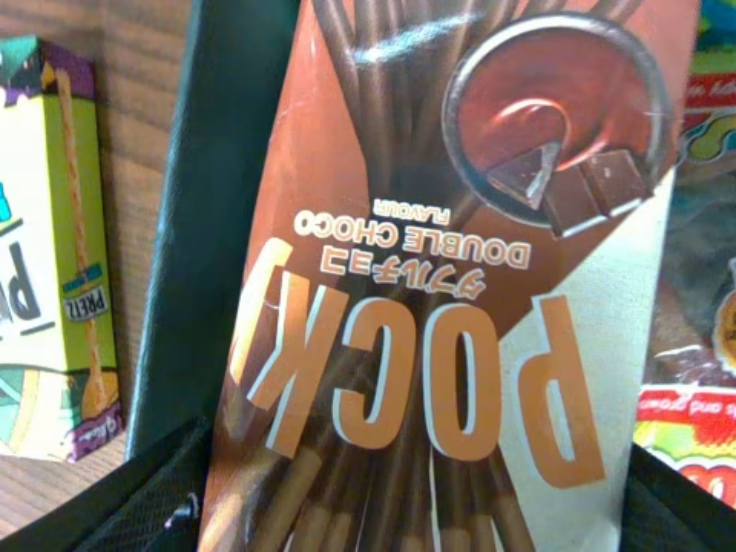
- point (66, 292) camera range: 18 cm
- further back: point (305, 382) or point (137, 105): point (137, 105)
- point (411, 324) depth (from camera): 8 cm
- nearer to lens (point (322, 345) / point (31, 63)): point (322, 345)
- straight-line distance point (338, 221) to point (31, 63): 15 cm
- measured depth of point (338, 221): 8 cm
